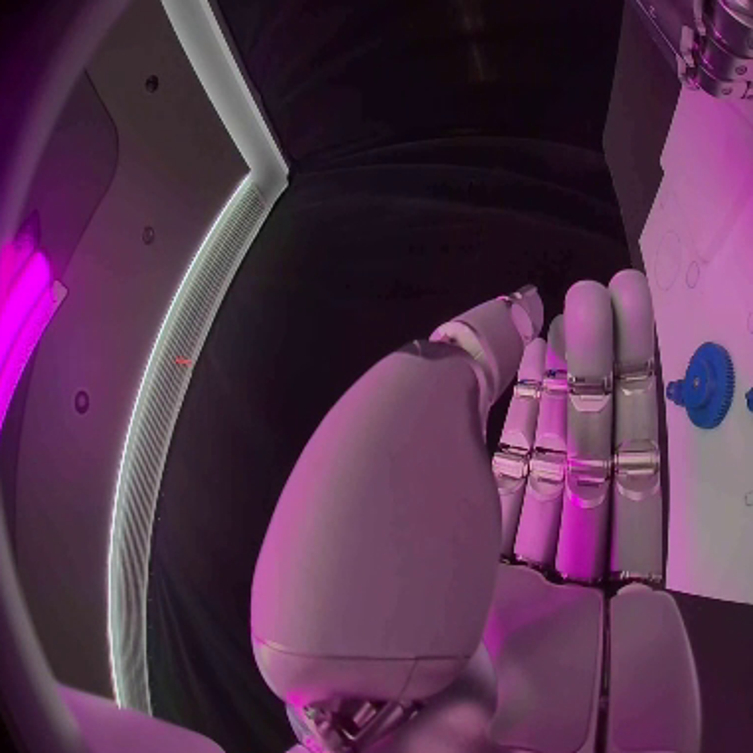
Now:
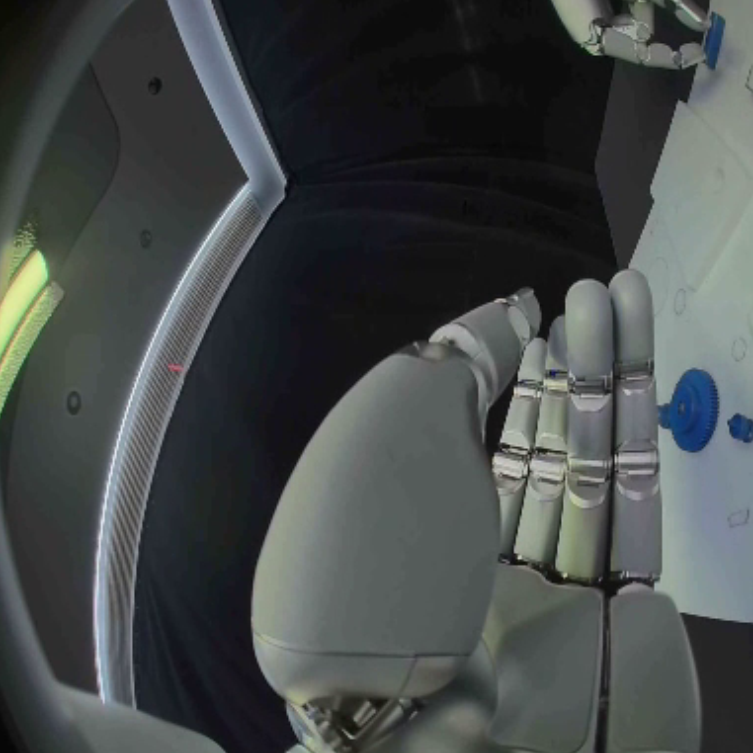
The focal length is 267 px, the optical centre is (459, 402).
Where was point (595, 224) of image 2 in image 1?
[603, 201]
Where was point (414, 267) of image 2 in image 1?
[419, 249]
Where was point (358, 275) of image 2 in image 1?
[364, 259]
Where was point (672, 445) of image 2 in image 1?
[686, 422]
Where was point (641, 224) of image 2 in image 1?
[651, 198]
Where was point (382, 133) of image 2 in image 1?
[384, 116]
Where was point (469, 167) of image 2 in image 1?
[473, 146]
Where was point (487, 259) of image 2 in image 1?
[493, 239]
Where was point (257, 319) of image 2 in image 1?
[264, 308]
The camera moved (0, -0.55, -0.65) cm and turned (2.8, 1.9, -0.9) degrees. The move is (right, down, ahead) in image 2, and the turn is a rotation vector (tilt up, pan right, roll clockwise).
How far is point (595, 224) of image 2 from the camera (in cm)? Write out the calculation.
In image 1: (603, 201)
Lens distortion: too large to triangulate
Depth ≈ 74.1 cm
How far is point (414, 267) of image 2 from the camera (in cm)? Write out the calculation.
In image 1: (419, 249)
Lens distortion: too large to triangulate
Depth ≈ 77.9 cm
